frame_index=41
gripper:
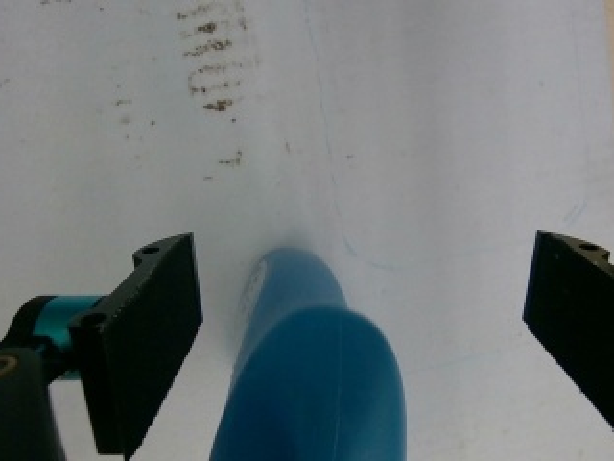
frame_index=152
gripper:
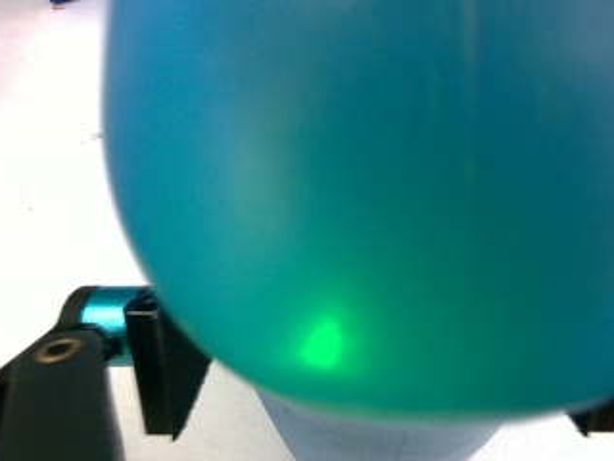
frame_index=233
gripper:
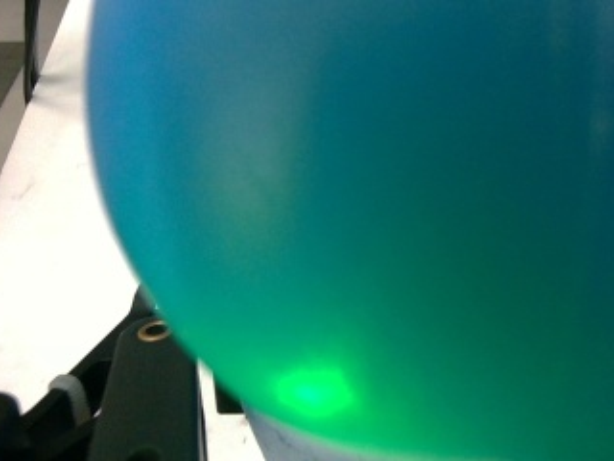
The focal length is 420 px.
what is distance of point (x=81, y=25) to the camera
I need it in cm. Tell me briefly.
About 44.7 cm.
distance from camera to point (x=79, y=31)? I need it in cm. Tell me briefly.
Maybe 44.1 cm.
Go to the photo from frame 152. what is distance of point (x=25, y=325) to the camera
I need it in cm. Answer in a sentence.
It's 20.1 cm away.
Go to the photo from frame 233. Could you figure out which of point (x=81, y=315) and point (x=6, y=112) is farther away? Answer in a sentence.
Point (x=6, y=112) is more distant.
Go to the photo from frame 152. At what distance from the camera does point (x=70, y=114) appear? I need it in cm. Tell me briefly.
Roughly 28.8 cm.
